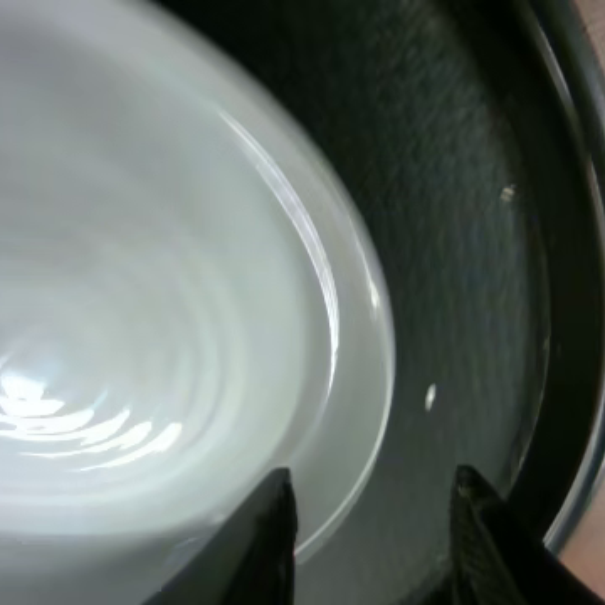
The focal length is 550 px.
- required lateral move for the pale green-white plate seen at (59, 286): Left.
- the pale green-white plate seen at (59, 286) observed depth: 13.3 cm.
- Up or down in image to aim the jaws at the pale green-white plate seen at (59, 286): Up.
